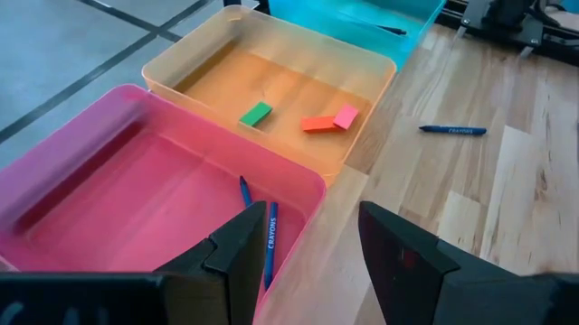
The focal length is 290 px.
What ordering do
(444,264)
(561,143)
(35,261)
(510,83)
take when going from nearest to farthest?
(444,264), (35,261), (561,143), (510,83)

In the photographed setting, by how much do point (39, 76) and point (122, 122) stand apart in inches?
71.51

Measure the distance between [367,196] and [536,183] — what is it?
0.206 metres

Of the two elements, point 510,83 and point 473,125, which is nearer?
point 473,125

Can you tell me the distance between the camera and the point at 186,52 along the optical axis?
0.376m

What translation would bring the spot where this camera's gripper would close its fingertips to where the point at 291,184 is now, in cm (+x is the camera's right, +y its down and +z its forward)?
(-1.0, 0.0, 18.0)

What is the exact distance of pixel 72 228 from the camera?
0.953 feet

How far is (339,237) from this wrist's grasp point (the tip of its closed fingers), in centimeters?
19.9

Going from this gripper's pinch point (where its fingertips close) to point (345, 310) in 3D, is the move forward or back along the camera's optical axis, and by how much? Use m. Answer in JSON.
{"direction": "forward", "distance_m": 0.151}

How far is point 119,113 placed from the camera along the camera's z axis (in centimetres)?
33.1

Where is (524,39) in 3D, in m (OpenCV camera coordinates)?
(0.376, -0.204, 0.469)

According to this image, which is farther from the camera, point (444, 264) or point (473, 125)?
point (473, 125)

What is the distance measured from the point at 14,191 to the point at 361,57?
39.5 cm

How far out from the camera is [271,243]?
0.930 feet

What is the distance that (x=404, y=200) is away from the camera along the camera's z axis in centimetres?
32.3

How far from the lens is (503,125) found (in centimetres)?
39.1

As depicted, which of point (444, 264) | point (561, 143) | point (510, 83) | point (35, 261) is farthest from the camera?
point (510, 83)

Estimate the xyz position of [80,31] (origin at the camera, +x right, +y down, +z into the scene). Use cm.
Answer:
(-135.5, -86.5, 186.4)

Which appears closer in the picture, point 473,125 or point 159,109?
point 159,109

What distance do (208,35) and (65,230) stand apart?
0.289m

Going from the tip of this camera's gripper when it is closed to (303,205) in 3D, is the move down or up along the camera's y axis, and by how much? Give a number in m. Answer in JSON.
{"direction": "down", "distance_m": 0.022}

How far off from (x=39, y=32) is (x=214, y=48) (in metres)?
2.161

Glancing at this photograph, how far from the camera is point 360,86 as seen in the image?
15.96 inches

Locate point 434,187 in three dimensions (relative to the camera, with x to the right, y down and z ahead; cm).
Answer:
(16.3, 2.5, 33.3)

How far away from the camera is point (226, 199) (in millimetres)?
315

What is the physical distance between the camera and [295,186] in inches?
11.40

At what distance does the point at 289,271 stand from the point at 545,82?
18.98 inches
